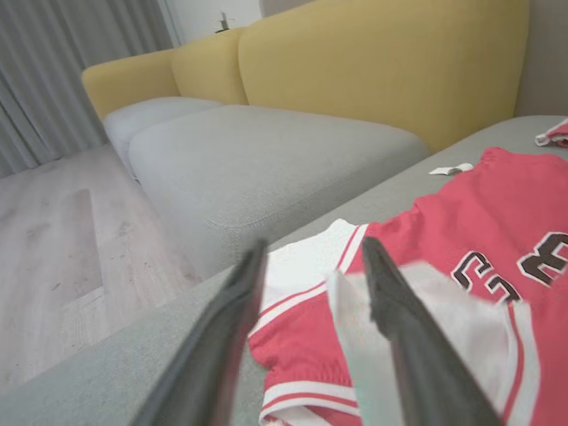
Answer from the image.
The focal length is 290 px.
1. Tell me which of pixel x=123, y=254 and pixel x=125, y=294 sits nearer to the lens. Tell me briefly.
That's pixel x=125, y=294.
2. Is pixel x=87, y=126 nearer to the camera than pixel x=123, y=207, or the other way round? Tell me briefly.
It's pixel x=123, y=207.
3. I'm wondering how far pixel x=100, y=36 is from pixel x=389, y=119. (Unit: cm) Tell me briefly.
The distance is about 315.1 centimeters.
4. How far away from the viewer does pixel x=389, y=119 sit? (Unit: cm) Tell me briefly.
I'd say 78.5 centimeters.
